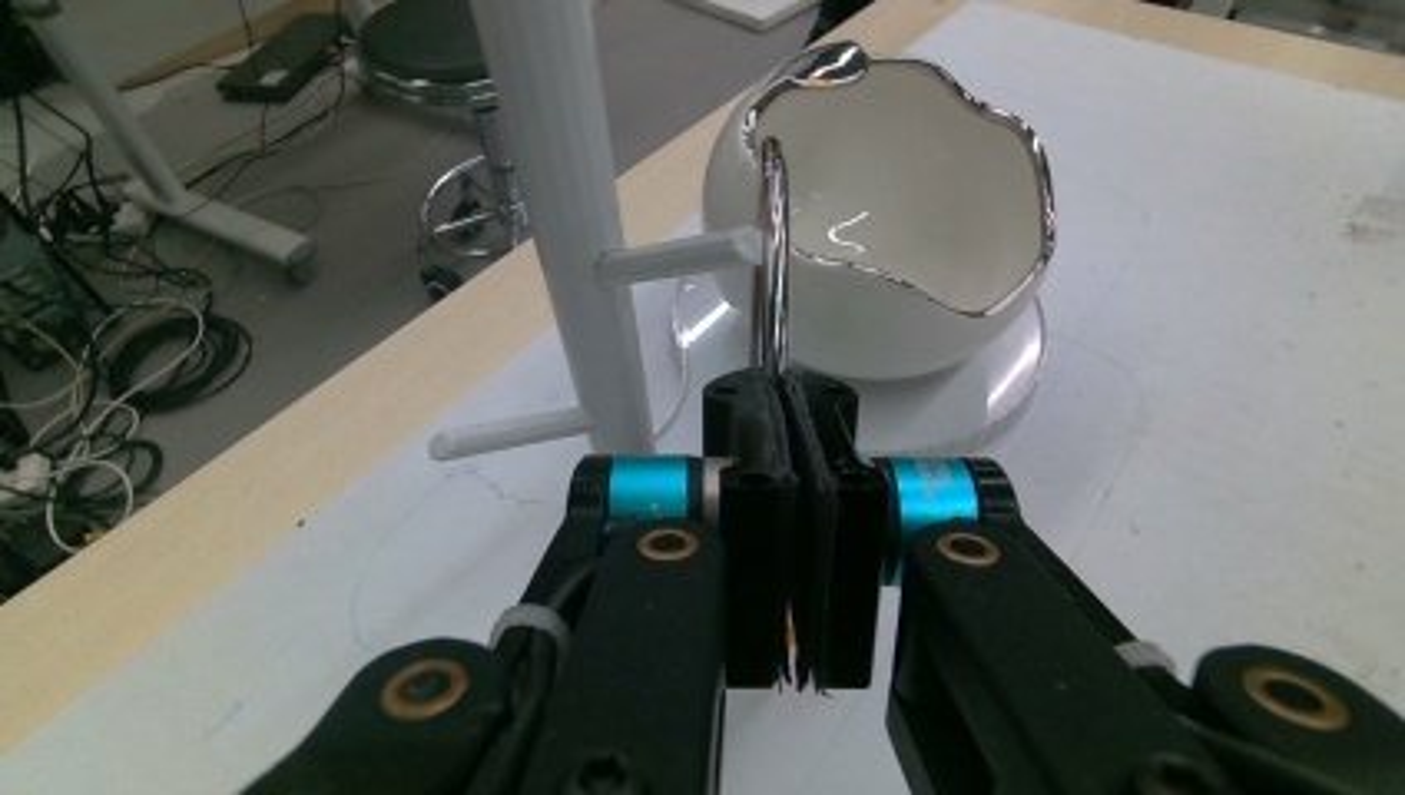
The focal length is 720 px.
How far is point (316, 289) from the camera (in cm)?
138.8
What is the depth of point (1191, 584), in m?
0.252
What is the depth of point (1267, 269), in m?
0.356
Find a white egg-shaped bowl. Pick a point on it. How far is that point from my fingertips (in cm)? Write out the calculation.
Where the fingertips would meet: at (764, 445), depth ≈ 11.4 cm
White egg-shaped bowl: at (916, 163), depth ≈ 30.7 cm
Ahead = object depth - fingertip depth = 30.7 - 11.4 = 19.3 cm
Right of the fingertips ≈ 8.2 cm
Down from the fingertips ≈ -10.7 cm
Straight-line distance = sqrt(ahead^2 + right^2 + down^2) = sqrt(19.3^2 + 8.2^2 + (-10.7)^2) = 23.5 cm
